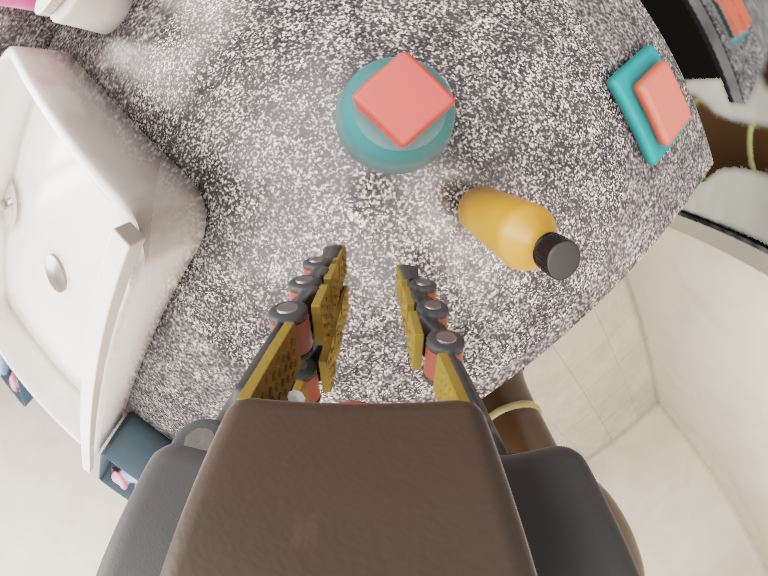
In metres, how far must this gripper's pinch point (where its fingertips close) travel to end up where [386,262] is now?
0.157

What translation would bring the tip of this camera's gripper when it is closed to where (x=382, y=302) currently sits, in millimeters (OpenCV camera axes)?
(5, 14, 174)

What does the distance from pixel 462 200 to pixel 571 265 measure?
0.500 feet

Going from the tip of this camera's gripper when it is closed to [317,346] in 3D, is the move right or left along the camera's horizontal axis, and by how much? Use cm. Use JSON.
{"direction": "left", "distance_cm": 2.2}

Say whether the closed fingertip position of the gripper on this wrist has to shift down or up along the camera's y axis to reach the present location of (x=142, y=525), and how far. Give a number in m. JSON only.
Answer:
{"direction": "down", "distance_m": 0.036}

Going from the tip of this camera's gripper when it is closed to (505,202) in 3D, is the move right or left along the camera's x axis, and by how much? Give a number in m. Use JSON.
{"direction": "right", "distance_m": 0.098}

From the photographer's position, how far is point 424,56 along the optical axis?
0.232 metres

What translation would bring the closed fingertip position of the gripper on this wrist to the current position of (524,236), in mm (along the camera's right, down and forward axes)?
(100, -37, 13)

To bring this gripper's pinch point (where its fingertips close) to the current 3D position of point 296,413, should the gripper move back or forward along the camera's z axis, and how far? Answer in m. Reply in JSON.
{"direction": "back", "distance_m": 0.138}

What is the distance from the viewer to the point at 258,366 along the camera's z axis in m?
0.074

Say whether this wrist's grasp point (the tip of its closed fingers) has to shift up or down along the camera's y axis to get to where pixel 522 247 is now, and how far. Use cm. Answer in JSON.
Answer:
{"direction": "up", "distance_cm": 2.9}

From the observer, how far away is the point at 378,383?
1.294 feet

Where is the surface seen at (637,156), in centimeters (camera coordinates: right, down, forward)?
(33.2, -17.2, 26.6)

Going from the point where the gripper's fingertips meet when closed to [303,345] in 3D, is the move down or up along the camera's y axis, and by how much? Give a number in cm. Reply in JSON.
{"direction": "down", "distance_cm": 1.8}

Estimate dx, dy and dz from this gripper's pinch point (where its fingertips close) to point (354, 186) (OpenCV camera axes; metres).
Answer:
(-0.022, -0.104, 0.119)

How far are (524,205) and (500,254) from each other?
0.039m

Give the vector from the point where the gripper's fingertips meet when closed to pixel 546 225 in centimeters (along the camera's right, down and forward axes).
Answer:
(11.6, -4.4, 1.0)

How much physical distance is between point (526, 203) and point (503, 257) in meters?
0.042

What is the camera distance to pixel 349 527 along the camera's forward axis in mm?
19

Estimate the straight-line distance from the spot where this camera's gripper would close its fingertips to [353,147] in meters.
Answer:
0.139
